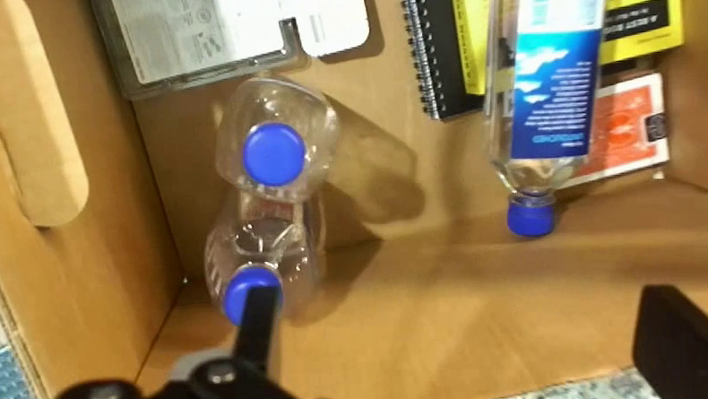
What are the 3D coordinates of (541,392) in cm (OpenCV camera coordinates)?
(8.0, 8.2, 27.6)

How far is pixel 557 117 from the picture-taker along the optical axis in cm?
40.0

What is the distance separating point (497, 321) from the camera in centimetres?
33.9

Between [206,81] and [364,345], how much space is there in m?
0.226

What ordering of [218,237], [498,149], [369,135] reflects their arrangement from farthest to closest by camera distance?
1. [369,135]
2. [498,149]
3. [218,237]

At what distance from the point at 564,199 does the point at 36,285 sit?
1.230 ft

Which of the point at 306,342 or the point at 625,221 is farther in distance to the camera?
the point at 625,221

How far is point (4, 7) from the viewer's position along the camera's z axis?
0.889ft

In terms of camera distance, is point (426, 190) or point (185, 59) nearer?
point (185, 59)

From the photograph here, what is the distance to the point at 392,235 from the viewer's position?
0.517 m

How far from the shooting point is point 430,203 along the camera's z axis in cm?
51.2

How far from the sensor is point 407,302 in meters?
0.388

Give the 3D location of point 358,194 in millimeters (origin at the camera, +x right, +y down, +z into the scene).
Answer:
(4, -4, 507)

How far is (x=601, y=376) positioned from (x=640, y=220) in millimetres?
192

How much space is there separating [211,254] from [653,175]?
33.8 centimetres

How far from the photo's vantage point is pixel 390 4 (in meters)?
0.473

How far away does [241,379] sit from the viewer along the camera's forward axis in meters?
0.112

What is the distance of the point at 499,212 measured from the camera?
516mm

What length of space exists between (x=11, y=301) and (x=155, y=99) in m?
0.257

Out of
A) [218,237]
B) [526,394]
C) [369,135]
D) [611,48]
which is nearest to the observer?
[526,394]

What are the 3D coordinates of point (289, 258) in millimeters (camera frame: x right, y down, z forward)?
(-36, 34, 370)

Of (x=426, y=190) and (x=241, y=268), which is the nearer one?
(x=241, y=268)

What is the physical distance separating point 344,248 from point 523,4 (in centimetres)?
22.6
